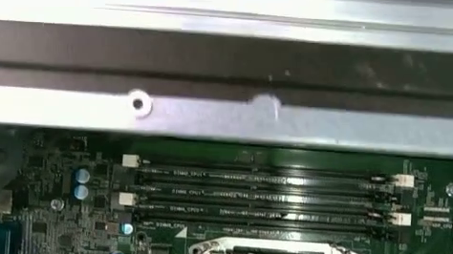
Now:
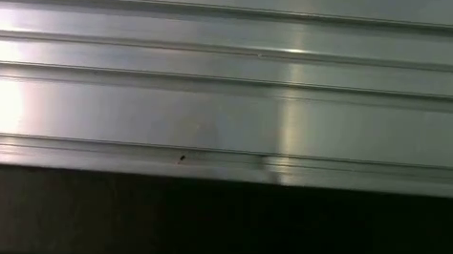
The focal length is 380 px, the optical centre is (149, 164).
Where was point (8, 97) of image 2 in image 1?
hidden
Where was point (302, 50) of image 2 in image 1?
[403, 22]
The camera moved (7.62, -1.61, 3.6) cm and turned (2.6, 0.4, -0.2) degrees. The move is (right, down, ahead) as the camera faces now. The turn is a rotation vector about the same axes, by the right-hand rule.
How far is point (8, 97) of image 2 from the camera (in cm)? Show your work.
In image 1: hidden, so can't triangulate
Estimated depth: about 20.9 cm
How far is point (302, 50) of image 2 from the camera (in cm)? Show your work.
In image 1: (403, 22)
Lens distortion: small
Without the rotation = (403, 22) rotated by (-2.6, -0.4, 0.2) degrees = (396, 43)
Parallax in x = 396 - 302 = 94 px
Pixels from centre = 396 - 149 = 247 px
Depth = (focal length * move right - pixels from centre * move ahead) / parallax = (380 * 7.62 - 247 * 3.6) / 94 = (2895.6 - 889.2) / 94 = 2006.4 / 94 = 21.3 cm
